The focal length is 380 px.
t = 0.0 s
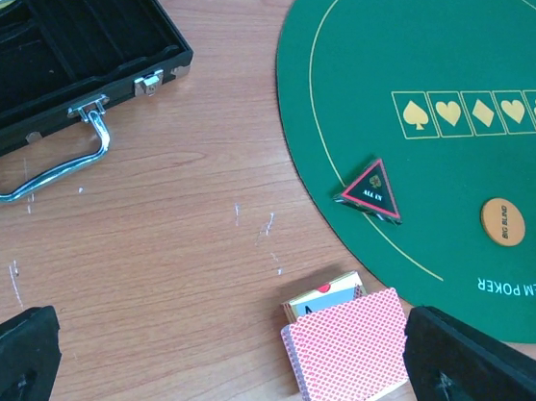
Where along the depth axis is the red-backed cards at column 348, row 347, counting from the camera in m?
Approximately 0.274 metres.
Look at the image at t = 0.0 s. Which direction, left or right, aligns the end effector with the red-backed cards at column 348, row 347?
Right.
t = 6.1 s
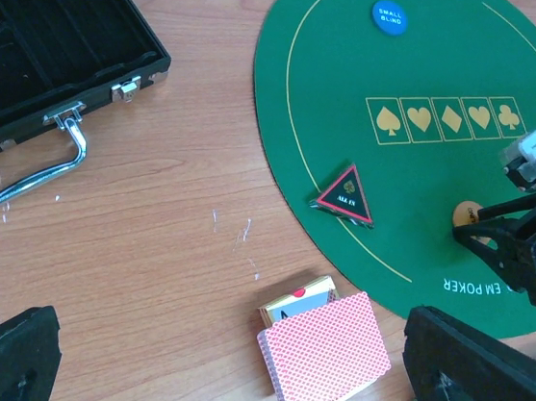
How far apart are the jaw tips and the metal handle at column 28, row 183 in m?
Approximately 0.248 metres.
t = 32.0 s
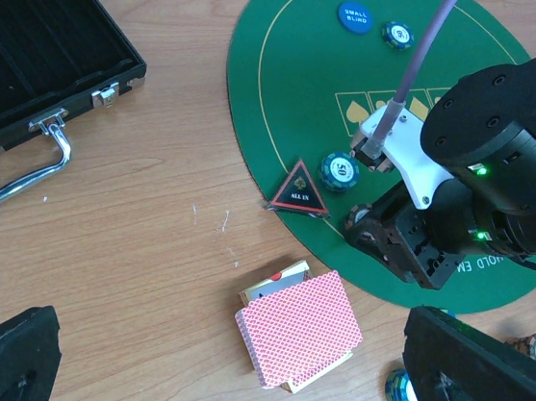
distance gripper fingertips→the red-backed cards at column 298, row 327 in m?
Approximately 0.231 metres.
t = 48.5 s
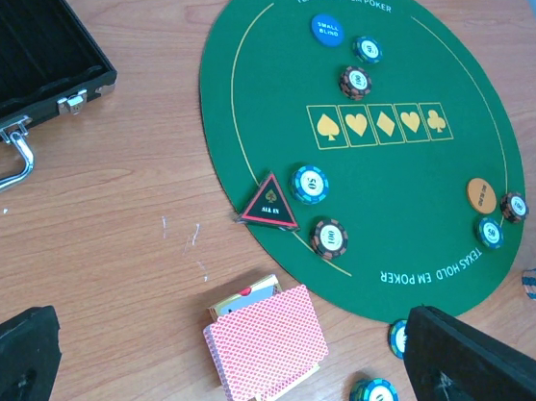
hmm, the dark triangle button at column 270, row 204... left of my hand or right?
Right.
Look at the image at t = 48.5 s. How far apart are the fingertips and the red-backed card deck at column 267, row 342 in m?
Approximately 0.232 metres.
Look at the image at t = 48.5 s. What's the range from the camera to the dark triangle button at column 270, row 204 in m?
Approximately 0.372 metres.
